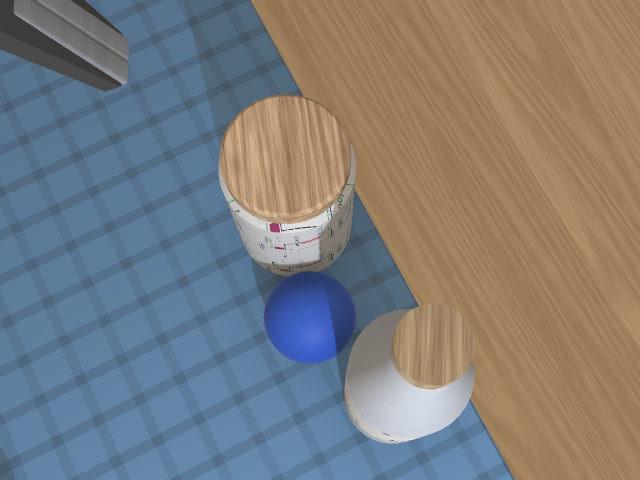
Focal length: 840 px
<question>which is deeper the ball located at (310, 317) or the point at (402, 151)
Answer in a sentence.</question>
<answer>When the ball located at (310, 317) and the point at (402, 151) are compared by camera distance, the farther is the point at (402, 151).</answer>
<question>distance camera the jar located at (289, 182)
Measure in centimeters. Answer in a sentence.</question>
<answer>Looking through the camera, the jar located at (289, 182) is about 42.8 cm away.</answer>
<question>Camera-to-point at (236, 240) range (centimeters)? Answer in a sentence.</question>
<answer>In this image, the depth of the point at (236, 240) is roughly 55.7 cm.</answer>
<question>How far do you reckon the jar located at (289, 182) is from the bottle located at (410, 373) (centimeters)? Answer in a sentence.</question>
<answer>The Euclidean distance from the jar located at (289, 182) to the bottle located at (410, 373) measures 15.5 cm.</answer>
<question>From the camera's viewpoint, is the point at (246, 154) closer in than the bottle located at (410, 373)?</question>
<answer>no</answer>
